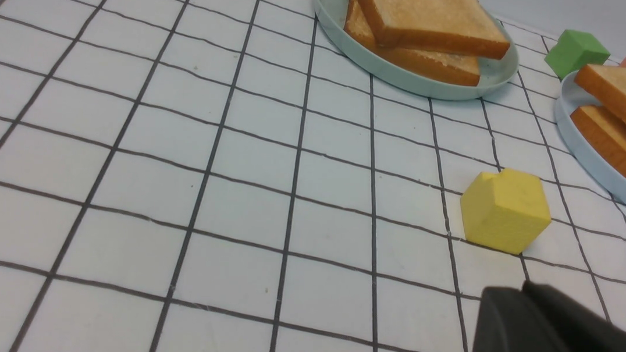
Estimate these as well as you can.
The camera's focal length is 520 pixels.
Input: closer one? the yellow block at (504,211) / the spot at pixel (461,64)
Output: yellow block at (504,211)
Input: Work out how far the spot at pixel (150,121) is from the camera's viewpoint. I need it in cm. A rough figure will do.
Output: 29
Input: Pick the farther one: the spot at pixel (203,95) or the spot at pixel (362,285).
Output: spot at pixel (203,95)
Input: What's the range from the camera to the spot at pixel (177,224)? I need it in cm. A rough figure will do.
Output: 25
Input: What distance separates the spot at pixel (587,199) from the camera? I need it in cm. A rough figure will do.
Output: 38
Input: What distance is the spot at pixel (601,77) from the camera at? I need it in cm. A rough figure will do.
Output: 43
